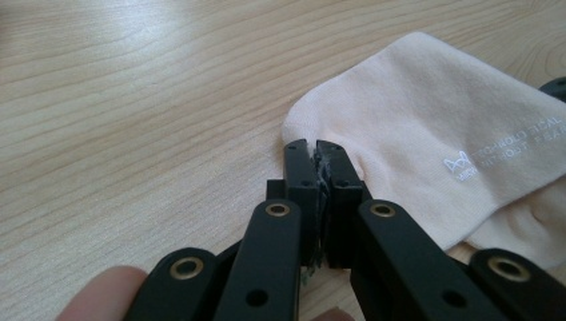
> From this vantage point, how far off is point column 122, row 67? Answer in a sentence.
Measured from the camera, point column 122, row 67 is 12.7 centimeters away.
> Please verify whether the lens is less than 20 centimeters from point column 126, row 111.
Yes
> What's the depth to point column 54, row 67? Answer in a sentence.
Point column 54, row 67 appears at a camera distance of 12.0 centimeters.
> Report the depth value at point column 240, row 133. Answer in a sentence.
Point column 240, row 133 lies at roughly 12.2 centimeters from the camera.
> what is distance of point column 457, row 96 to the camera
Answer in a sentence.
Point column 457, row 96 has a depth from the camera of 12.3 centimeters.
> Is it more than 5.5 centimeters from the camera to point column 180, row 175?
Yes
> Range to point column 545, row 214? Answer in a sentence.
The camera's distance to point column 545, row 214 comes out to 11.4 centimeters.
